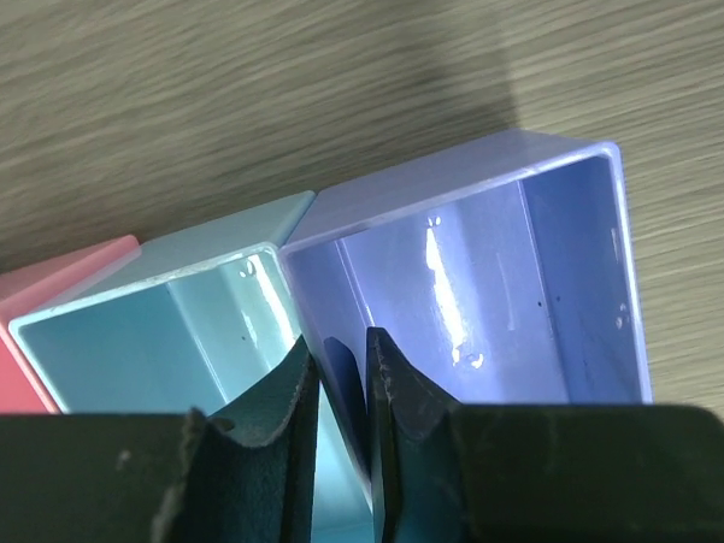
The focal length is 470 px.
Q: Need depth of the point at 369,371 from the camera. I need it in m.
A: 0.113
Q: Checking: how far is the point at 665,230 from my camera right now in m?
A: 0.170
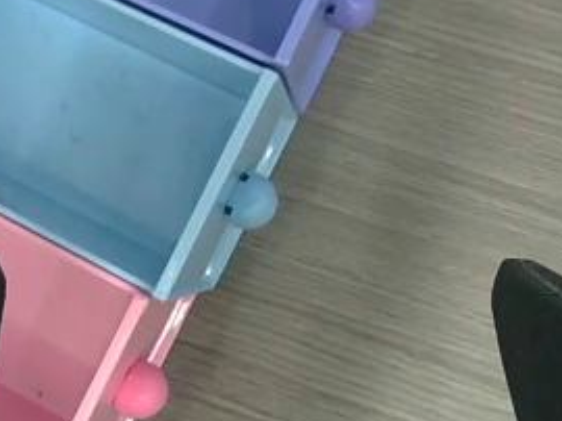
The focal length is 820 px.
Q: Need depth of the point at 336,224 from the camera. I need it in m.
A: 0.308
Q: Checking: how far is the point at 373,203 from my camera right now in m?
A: 0.307
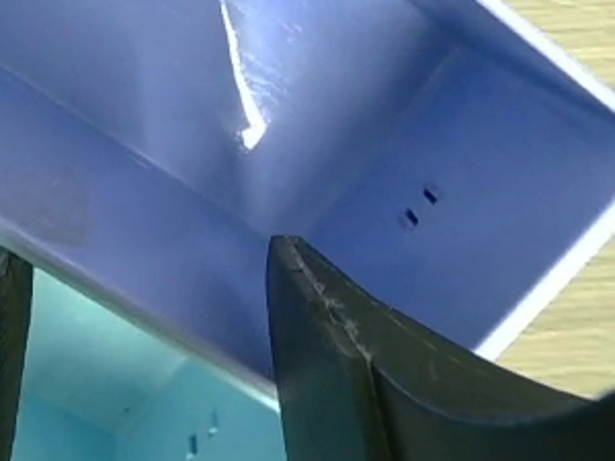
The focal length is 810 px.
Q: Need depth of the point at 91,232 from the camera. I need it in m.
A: 0.138
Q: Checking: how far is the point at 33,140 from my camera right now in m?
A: 0.153
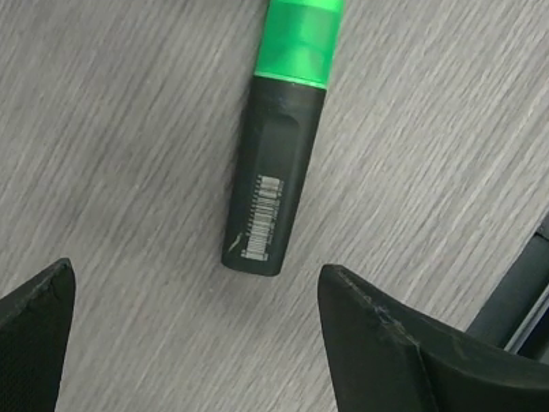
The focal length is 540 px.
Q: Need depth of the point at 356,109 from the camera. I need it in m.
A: 0.210
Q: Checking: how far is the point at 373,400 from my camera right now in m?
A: 0.107
